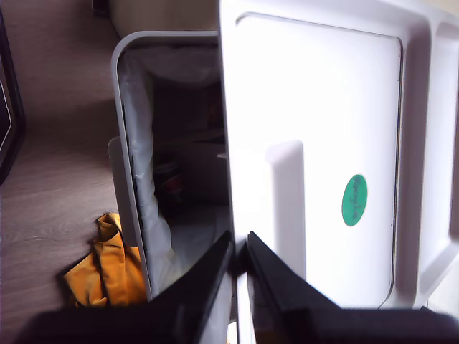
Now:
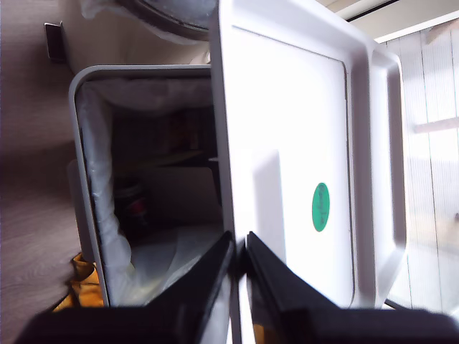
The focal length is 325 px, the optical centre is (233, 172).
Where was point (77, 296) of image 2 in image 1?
[98, 256]
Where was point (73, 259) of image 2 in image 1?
[98, 220]
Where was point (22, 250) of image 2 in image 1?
[49, 204]
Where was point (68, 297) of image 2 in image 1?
[89, 256]
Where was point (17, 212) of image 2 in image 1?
[48, 166]
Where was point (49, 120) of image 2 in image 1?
[87, 76]
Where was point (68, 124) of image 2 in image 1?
[105, 82]
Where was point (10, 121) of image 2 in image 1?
[48, 73]
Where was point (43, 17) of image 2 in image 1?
out of view
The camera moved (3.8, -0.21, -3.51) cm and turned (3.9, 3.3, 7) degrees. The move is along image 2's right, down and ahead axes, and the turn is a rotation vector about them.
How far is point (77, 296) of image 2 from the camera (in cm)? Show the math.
Same point in image 1: (98, 256)
Lens distortion: small
Without the rotation = (98, 256) rotated by (-3.9, -3.3, -7) degrees = (86, 300)
Shift in x = 86 − 77 = 9 px, too small to triangulate
Depth by eye ≈ 87.7 cm
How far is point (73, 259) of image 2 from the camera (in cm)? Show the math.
Same point in image 1: (98, 220)
Lens distortion: small
Without the rotation = (98, 220) rotated by (-3.9, -3.3, -7) degrees = (82, 262)
Shift in x = 82 − 73 = 9 px, too small to triangulate
Depth by eye ≈ 87.7 cm
